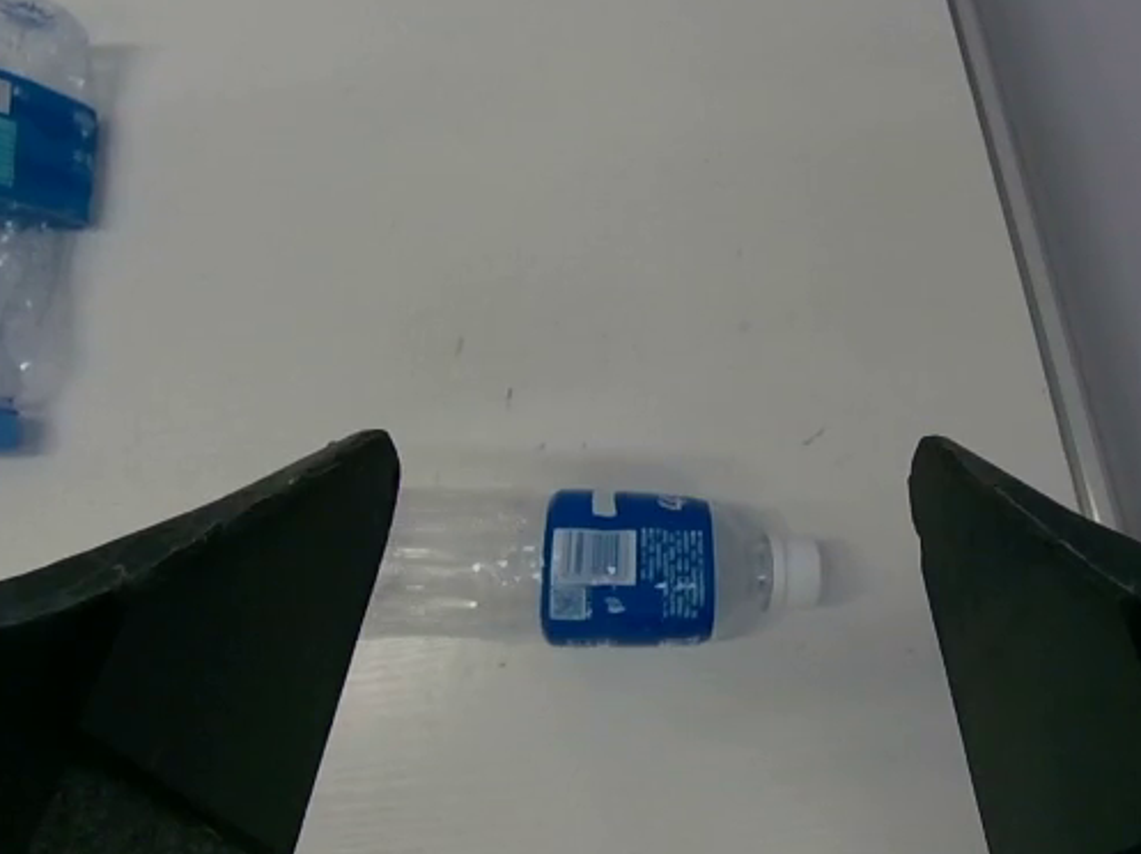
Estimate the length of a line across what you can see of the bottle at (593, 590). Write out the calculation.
Physical span ≈ 5.9 cm
Edge pixels: (593, 492), (593, 643)
Span in pixels = 643 - 492 = 151 px
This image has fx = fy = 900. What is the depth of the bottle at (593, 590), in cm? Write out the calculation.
Distance = focal length * physical span / span in pixels = 900 * 5.9 / 151 = 35.2 cm
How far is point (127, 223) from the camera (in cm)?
45.4
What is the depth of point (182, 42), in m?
0.49
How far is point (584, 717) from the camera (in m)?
0.40
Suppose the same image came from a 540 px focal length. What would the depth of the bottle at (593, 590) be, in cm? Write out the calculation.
Distance = focal length * physical span / span in pixels = 540 * 5.9 / 151 = 21.1 cm
